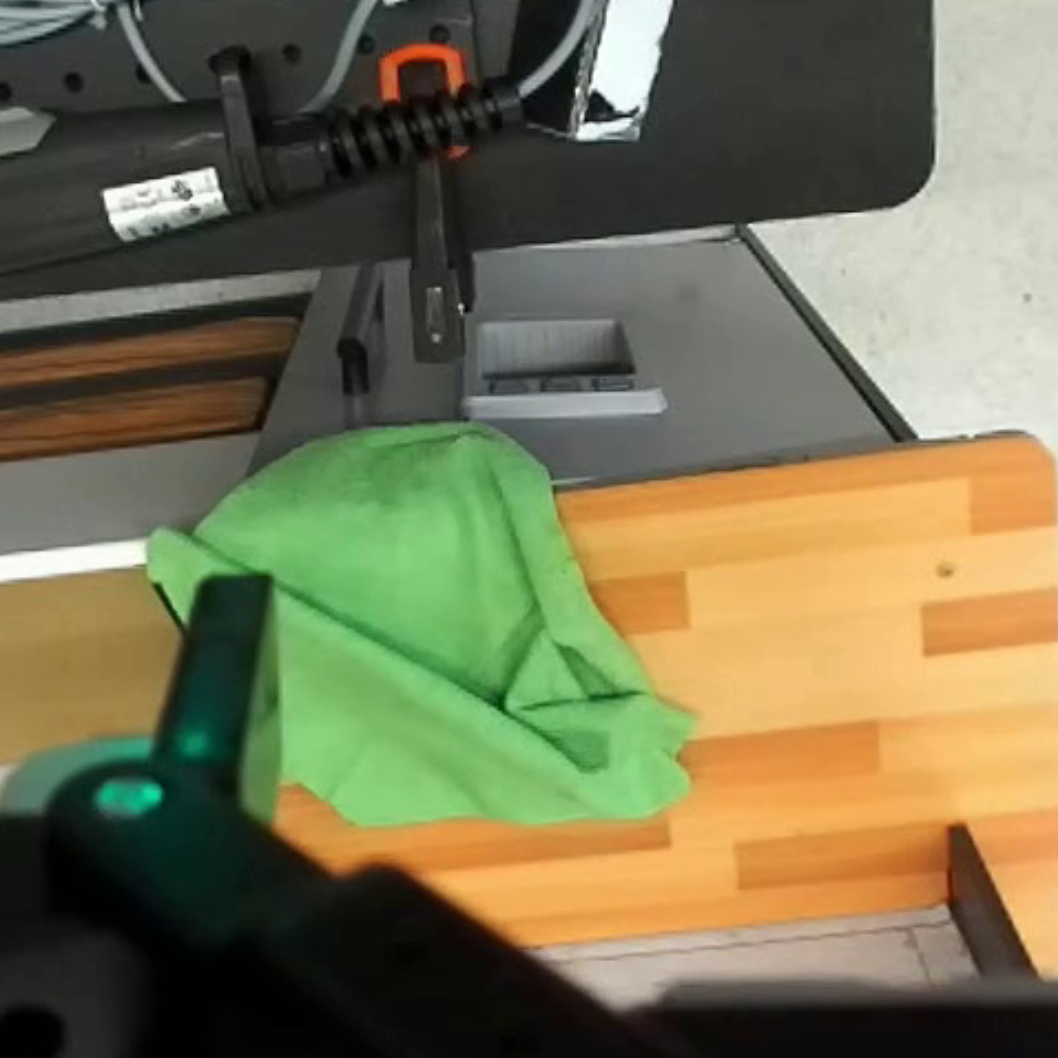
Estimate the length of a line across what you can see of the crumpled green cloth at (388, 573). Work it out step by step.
Physical span: about 20.1 cm
Opposite edges: (329, 437), (498, 822)
Span in the image = sqrt((498 - 329)^2 + (822 - 437)^2) = 420 px
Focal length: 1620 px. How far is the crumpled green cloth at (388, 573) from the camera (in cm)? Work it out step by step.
Distance from the camera = focal length * physical span / span in the image = 1620 * 20.1 / 420 = 77.5 cm
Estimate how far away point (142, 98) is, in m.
0.557
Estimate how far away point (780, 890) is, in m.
0.801
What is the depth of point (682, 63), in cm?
56.3
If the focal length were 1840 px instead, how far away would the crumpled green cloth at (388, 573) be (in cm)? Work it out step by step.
Distance from the camera = focal length * physical span / span in the image = 1840 * 20.1 / 420 = 88.1 cm
